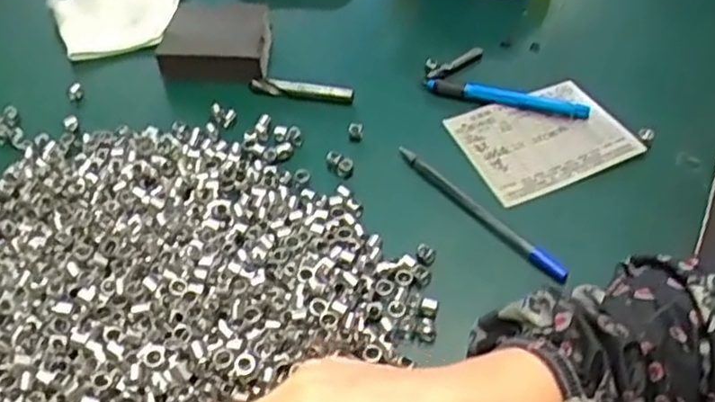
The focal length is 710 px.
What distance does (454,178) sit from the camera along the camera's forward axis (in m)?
0.481

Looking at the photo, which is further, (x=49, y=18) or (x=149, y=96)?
(x=49, y=18)

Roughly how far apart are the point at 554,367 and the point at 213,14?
0.424m

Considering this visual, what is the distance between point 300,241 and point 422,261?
0.076 m

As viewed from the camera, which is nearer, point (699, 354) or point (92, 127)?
point (699, 354)

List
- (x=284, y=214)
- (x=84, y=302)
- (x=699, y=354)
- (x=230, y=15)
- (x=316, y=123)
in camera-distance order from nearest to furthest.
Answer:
1. (x=699, y=354)
2. (x=84, y=302)
3. (x=284, y=214)
4. (x=316, y=123)
5. (x=230, y=15)

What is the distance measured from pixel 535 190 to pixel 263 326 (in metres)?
0.206

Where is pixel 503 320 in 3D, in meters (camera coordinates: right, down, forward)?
(0.067, 0.055, 0.327)

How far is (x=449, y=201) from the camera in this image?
18.76 inches

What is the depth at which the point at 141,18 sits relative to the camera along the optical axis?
2.011ft

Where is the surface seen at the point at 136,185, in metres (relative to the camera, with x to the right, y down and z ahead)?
(-0.143, -0.010, 0.462)

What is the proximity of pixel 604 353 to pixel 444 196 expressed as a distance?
212 mm

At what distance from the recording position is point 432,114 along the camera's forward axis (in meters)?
0.531

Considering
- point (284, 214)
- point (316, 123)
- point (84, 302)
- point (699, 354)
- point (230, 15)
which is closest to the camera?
point (699, 354)

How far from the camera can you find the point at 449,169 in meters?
0.486

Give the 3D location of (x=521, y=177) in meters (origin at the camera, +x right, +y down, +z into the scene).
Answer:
(0.111, -0.016, 0.484)

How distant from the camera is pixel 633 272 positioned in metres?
0.371

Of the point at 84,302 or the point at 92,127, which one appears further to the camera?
the point at 92,127

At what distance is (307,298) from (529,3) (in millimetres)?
373

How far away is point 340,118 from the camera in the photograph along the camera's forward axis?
0.538m

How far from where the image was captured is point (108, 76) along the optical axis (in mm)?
559

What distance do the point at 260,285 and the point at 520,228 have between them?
0.567ft

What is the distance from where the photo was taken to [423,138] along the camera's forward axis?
0.512 meters
